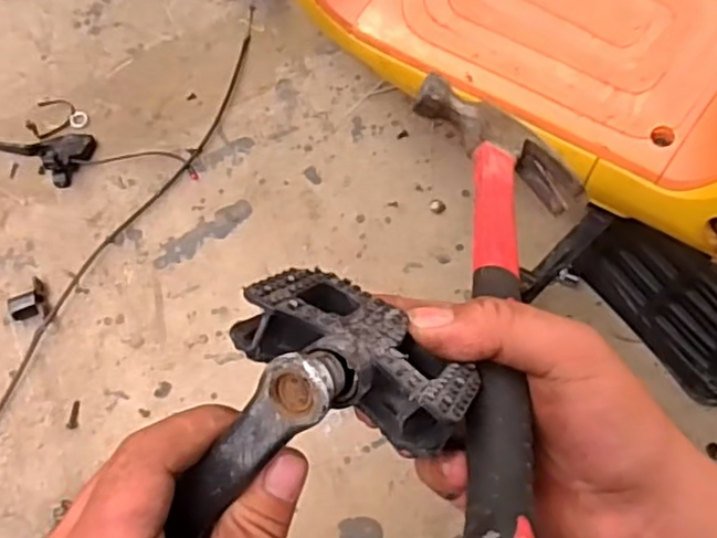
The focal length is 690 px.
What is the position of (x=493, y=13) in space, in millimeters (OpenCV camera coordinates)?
(134, -256, 698)

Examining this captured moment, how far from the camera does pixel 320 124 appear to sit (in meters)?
0.99

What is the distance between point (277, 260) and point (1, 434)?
402mm

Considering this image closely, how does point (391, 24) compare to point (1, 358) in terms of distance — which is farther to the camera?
point (1, 358)

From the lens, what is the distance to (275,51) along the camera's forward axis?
1038 mm

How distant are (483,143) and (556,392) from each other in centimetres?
17.2

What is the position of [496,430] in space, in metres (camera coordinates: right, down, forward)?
(0.047, 0.055, 0.235)

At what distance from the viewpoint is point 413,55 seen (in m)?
0.70

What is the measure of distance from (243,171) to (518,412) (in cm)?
77.6

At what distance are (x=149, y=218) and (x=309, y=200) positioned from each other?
221 millimetres

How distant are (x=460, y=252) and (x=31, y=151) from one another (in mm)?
615

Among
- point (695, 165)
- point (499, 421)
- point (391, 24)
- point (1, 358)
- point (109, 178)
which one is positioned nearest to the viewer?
point (499, 421)

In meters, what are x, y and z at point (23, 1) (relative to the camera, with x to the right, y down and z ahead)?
(-0.524, -0.418, 1.072)

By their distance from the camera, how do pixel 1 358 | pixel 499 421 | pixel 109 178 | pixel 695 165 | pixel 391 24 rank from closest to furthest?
1. pixel 499 421
2. pixel 695 165
3. pixel 391 24
4. pixel 1 358
5. pixel 109 178

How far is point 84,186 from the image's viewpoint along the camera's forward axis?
3.139ft

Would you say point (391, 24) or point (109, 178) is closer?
point (391, 24)

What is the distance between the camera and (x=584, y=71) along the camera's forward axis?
666mm

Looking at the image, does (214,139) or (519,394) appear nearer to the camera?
(519,394)

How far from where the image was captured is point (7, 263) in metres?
0.92

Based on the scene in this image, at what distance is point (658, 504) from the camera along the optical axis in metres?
0.24

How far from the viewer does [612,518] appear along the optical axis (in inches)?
9.81

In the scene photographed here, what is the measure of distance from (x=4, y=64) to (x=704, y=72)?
0.94m

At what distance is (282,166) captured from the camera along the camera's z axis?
97.1 centimetres
